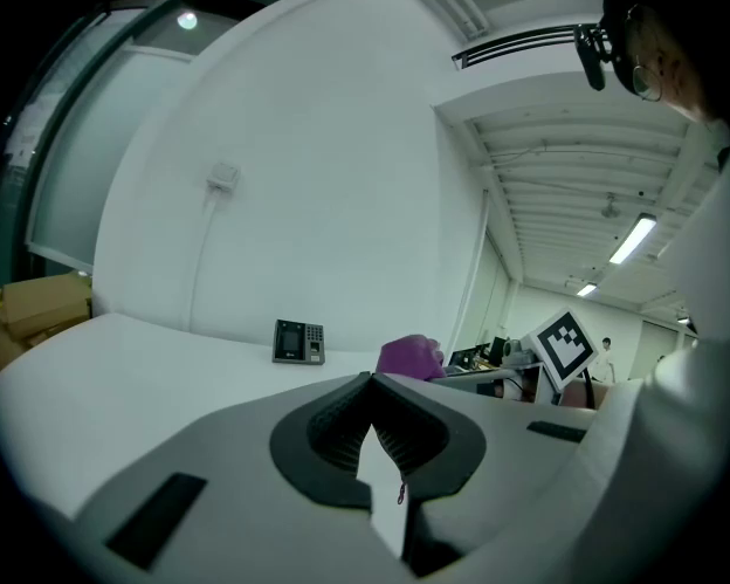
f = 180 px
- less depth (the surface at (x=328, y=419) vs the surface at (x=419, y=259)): surface at (x=328, y=419)
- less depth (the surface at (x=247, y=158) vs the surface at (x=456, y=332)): surface at (x=247, y=158)
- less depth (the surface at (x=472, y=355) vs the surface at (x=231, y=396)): surface at (x=231, y=396)
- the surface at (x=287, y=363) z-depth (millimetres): 480
